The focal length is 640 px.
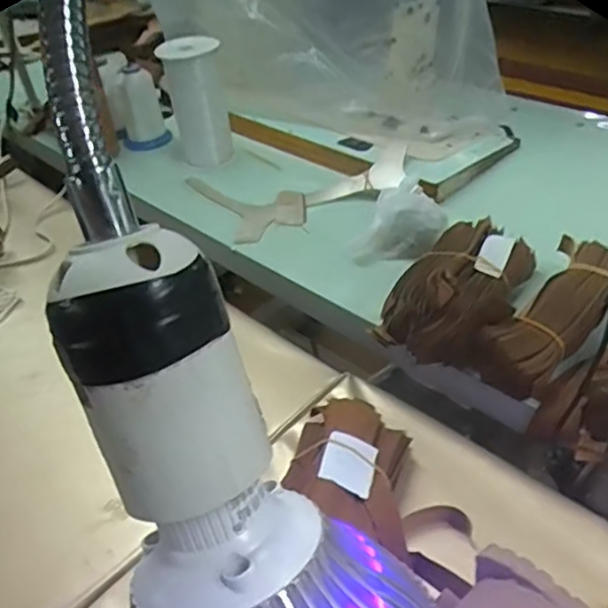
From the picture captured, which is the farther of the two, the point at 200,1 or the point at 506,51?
the point at 506,51

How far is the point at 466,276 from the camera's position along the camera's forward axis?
0.578 m

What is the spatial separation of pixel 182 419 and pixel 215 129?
2.379ft

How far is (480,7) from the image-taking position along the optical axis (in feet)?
2.683

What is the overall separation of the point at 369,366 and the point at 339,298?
0.529 metres

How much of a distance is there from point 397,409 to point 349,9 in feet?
1.857

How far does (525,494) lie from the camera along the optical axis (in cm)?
47.6

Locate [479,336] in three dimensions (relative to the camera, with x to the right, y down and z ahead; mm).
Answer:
(138, 25, 505)

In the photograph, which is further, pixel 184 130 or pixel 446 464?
pixel 184 130

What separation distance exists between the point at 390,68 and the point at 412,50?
3.4cm

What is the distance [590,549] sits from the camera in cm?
43.8

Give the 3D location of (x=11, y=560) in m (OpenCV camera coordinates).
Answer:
(-0.288, 0.253, 0.634)

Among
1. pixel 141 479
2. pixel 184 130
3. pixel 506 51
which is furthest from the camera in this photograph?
pixel 506 51

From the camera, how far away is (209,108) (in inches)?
31.04

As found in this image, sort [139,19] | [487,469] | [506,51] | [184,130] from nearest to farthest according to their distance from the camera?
[487,469] → [184,130] → [139,19] → [506,51]

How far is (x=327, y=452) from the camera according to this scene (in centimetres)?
44.7

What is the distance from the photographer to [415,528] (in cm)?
45.2

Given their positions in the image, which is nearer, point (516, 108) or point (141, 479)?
point (141, 479)

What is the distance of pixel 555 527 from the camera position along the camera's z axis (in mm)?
456

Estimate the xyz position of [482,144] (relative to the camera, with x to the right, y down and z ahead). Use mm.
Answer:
(224, -200, 804)

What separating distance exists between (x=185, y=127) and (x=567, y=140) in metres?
0.500

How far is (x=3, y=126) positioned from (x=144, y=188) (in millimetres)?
190

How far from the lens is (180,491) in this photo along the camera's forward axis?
0.138m
